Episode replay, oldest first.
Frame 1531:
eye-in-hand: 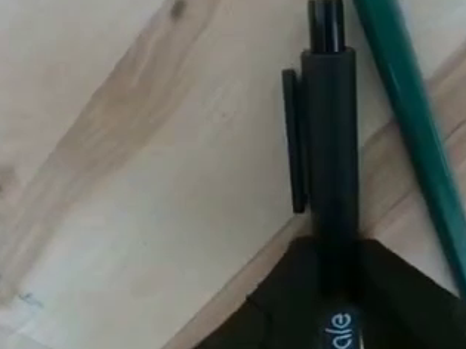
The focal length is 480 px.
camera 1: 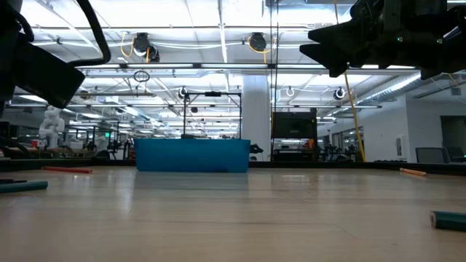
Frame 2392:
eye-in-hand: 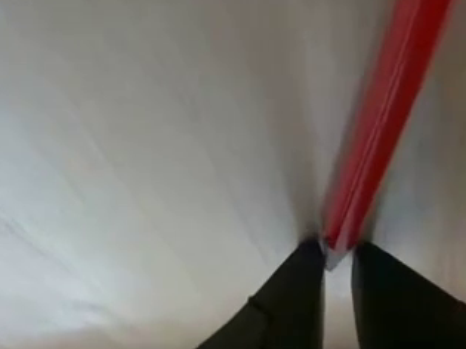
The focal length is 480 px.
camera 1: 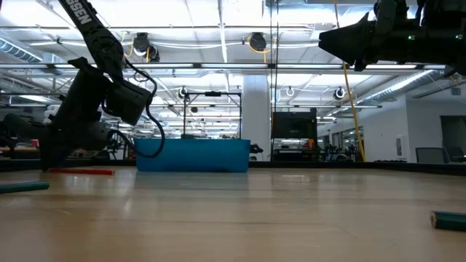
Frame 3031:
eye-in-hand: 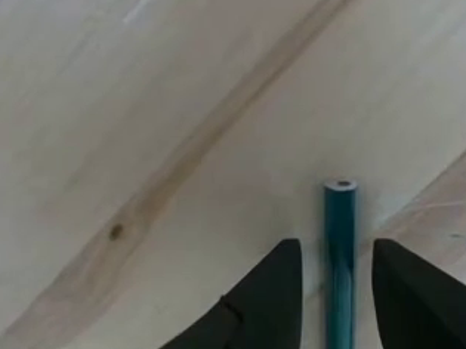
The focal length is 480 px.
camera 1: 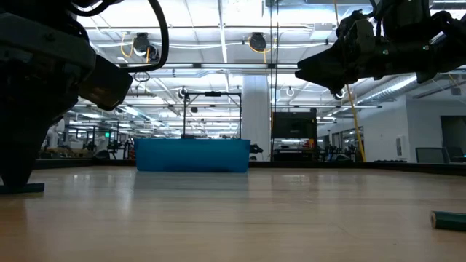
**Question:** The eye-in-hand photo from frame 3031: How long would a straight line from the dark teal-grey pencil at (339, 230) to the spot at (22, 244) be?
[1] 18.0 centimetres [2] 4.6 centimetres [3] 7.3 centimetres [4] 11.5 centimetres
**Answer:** [3] 7.3 centimetres

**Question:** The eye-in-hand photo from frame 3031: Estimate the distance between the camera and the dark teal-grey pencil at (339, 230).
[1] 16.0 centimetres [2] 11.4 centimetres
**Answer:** [2] 11.4 centimetres

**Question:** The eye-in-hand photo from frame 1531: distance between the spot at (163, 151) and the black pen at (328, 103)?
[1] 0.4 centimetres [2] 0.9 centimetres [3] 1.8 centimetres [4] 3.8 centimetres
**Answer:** [4] 3.8 centimetres

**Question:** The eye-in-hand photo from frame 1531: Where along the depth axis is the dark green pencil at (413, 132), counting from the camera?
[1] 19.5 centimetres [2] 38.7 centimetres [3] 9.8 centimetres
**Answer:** [3] 9.8 centimetres

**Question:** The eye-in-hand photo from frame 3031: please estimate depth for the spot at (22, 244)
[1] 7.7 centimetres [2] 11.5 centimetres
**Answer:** [2] 11.5 centimetres

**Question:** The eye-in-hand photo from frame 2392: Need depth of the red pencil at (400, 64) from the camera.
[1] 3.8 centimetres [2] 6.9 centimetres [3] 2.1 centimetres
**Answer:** [2] 6.9 centimetres

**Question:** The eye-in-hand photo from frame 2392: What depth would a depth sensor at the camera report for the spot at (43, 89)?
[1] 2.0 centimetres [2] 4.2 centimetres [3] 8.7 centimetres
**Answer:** [3] 8.7 centimetres

